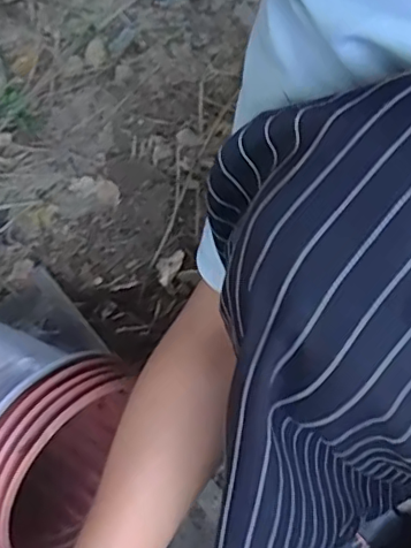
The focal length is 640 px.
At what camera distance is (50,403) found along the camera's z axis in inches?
18.66

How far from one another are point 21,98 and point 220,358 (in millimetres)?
705

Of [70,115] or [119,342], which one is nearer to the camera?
[119,342]

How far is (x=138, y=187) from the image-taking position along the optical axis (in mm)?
875

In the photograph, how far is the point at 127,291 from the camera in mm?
768

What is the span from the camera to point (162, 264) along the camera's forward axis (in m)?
0.797

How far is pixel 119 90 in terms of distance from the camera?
1.016 m

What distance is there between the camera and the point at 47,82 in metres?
1.005

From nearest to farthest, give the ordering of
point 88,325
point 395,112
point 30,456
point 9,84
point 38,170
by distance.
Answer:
point 395,112 < point 30,456 < point 88,325 < point 38,170 < point 9,84

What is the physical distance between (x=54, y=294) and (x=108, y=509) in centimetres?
41.8

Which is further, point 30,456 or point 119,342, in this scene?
point 119,342

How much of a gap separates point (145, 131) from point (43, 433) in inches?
23.32

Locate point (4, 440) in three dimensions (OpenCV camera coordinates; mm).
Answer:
(-143, 118, 463)

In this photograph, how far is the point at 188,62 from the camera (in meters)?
1.059

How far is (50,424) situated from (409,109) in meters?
0.346

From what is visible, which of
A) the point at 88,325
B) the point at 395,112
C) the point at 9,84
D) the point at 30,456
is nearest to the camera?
the point at 395,112

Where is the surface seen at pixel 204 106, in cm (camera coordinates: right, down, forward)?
(-0.1, -25.2, 98.3)

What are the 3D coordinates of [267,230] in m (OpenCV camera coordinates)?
(0.021, -0.015, 0.220)

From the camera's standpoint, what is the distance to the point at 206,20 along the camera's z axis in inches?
44.62

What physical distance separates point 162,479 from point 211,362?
74 mm

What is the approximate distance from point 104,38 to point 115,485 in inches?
34.00

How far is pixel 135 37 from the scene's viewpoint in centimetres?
106.5

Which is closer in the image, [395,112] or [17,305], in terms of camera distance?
[395,112]
